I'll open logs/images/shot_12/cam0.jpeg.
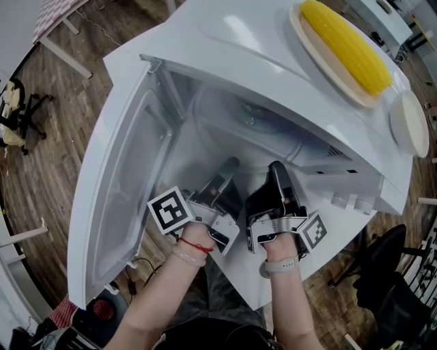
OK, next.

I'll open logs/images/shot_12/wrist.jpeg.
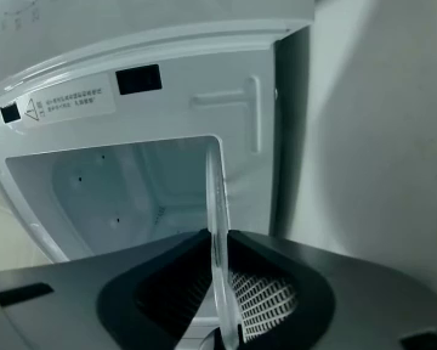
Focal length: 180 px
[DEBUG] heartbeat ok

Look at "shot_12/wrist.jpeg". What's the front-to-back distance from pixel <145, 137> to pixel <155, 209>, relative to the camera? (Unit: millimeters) 358 mm
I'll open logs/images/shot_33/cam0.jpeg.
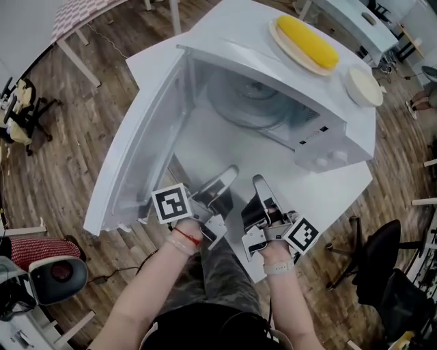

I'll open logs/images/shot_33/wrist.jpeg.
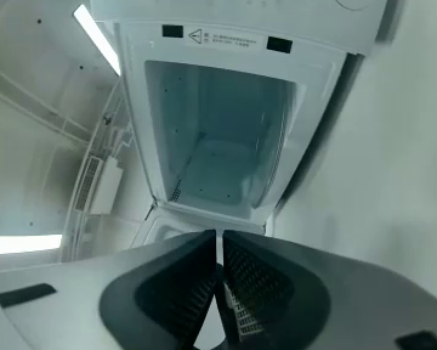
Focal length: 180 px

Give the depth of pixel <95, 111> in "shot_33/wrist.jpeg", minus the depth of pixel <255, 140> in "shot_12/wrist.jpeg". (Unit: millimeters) 2912 mm
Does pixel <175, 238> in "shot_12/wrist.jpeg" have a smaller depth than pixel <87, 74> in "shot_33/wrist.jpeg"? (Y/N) Y
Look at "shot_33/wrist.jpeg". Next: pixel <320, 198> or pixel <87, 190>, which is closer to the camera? pixel <320, 198>
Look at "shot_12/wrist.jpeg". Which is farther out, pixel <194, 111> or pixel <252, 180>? pixel <252, 180>
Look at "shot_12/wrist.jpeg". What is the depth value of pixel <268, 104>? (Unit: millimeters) 83 mm
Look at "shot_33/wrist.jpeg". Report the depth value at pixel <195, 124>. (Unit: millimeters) 508 mm
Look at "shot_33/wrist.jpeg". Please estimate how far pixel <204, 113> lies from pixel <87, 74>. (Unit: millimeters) 3530 mm
